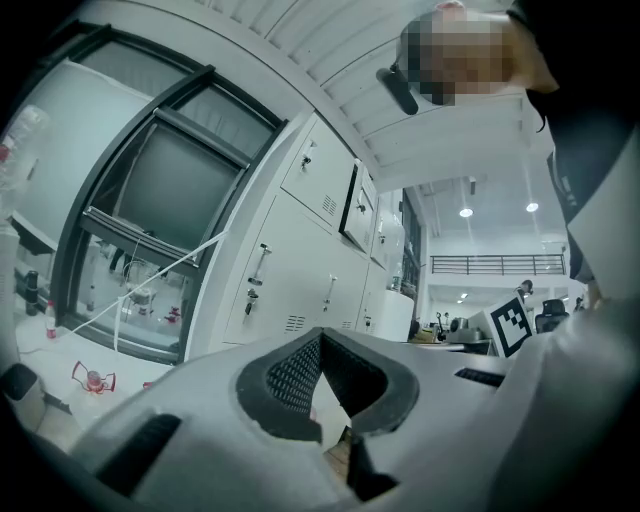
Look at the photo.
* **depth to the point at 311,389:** 8 cm.
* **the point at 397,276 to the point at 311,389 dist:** 113 cm.
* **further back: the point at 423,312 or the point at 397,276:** The point at 423,312.
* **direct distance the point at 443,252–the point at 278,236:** 748 cm.
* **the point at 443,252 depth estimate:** 549 cm.
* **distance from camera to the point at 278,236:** 42 cm.
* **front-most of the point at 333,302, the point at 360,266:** The point at 333,302.
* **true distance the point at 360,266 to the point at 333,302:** 24 cm.
